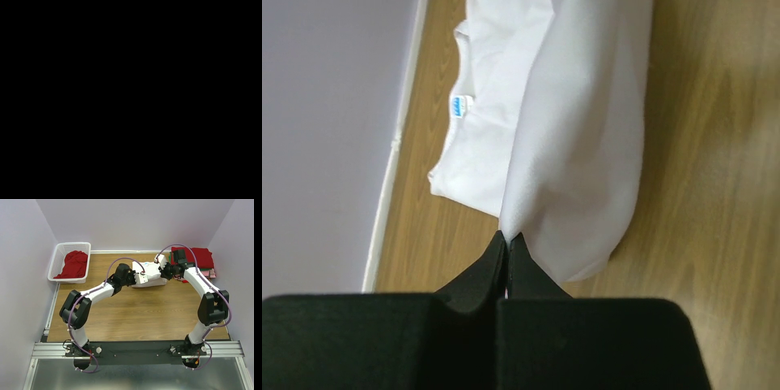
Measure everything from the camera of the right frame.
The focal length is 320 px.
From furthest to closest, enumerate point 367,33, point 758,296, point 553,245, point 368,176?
point 368,176 > point 367,33 > point 758,296 > point 553,245

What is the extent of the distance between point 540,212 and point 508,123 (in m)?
0.180

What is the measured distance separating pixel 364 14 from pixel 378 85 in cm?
8.5

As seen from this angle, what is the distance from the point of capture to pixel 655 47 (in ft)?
0.801

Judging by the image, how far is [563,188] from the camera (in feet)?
0.497

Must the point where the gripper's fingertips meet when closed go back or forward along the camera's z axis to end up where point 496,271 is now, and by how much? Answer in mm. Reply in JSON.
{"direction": "back", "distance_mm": 52}

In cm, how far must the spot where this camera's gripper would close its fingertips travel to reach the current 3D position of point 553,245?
2.8

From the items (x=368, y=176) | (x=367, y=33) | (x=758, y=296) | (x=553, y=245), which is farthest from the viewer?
(x=368, y=176)

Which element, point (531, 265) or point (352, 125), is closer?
point (531, 265)

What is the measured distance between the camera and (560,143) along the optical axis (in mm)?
135

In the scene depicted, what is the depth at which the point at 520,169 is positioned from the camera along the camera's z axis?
136 mm

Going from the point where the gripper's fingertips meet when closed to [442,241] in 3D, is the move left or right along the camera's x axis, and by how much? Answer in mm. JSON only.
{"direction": "left", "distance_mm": 90}

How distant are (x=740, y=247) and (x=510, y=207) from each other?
16.3 cm

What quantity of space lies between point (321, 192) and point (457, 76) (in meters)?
0.234

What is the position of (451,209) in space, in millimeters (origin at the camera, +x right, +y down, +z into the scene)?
(-85, 12, 374)

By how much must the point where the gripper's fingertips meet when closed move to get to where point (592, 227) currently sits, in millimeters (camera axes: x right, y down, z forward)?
(48, -2, 40)

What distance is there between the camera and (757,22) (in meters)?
0.206

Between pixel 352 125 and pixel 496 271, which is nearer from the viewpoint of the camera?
pixel 496 271

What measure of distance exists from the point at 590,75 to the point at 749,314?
0.182 meters

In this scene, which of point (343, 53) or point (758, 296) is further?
point (343, 53)

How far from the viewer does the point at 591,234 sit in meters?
0.191

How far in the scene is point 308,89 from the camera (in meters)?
0.376

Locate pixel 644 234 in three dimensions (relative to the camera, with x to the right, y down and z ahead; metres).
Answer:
(0.092, 0.027, 0.240)

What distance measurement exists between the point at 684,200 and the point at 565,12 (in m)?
0.156

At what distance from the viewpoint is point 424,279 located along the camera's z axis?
0.395 metres

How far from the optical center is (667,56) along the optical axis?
0.239m

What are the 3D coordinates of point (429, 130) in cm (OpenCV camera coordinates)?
(-12.2, -8.8, 40.9)
